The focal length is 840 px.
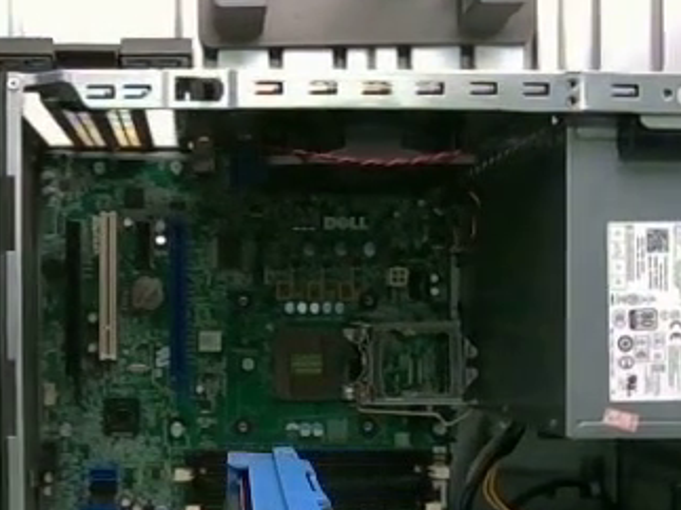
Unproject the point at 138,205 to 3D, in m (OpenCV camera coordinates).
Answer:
(-0.119, -0.029, 0.485)

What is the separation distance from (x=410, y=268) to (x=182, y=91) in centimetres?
21.2

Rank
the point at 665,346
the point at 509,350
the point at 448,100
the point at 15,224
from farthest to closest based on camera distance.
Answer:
the point at 509,350, the point at 665,346, the point at 448,100, the point at 15,224

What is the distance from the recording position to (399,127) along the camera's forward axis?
0.365m

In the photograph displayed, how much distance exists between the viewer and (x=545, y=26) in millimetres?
555

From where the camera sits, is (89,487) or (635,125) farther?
(89,487)

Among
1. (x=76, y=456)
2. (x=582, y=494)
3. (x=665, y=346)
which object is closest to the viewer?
(x=665, y=346)

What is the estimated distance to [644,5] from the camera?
0.566 meters

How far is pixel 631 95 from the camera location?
0.370 m

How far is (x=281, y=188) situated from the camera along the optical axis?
501 mm

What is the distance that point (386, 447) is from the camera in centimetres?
49.9

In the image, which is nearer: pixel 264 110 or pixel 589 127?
pixel 264 110

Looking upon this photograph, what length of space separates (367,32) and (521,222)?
172 mm

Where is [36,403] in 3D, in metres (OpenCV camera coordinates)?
(-0.169, 0.083, 0.444)

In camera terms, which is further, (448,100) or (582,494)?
(582,494)

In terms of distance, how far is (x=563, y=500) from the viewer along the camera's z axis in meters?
0.524

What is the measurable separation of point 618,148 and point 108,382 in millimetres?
296

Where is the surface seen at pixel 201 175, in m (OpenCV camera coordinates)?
(-0.083, -0.046, 0.492)

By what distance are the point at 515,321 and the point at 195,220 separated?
19.0 centimetres

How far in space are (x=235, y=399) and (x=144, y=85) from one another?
21.5 cm

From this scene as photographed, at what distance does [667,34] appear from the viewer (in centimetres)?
56.7

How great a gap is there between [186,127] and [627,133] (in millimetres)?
210

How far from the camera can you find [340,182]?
0.454 m
